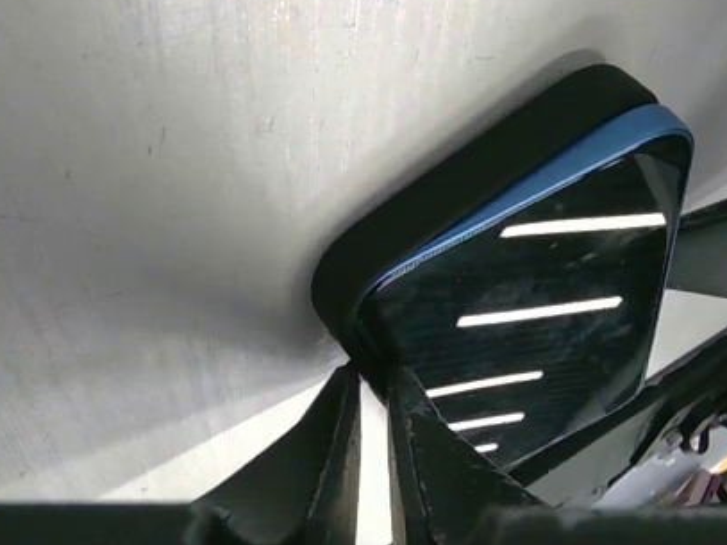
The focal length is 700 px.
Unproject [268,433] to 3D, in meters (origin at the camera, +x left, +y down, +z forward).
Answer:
(0.021, 0.036, 0.154)

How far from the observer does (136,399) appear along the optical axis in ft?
0.39

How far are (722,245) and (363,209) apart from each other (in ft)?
0.37

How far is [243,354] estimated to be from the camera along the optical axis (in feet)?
0.42

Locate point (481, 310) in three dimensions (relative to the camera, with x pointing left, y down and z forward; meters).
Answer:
(-0.023, 0.007, 0.137)

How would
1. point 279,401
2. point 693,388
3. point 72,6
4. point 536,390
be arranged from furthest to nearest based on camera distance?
point 693,388
point 536,390
point 279,401
point 72,6

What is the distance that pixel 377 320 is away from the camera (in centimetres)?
12.6

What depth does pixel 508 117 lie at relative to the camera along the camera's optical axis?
12.7cm

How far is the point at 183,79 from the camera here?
84 mm

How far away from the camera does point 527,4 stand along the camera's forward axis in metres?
0.11

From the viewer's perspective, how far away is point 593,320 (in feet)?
0.52

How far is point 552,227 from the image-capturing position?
0.13 metres

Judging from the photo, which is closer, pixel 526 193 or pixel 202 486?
pixel 526 193

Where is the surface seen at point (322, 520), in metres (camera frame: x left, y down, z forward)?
(0.005, 0.028, 0.078)

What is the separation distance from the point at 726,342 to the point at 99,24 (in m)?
0.41

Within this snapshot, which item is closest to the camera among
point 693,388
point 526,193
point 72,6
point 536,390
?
point 72,6

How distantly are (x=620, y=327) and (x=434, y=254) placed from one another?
2.66 inches

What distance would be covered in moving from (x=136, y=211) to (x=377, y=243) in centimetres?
4.2

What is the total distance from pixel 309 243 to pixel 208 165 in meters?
0.03

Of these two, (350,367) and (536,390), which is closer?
(350,367)

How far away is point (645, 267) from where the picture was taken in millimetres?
150

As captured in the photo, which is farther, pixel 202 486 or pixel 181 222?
pixel 202 486

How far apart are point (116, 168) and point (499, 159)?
65mm
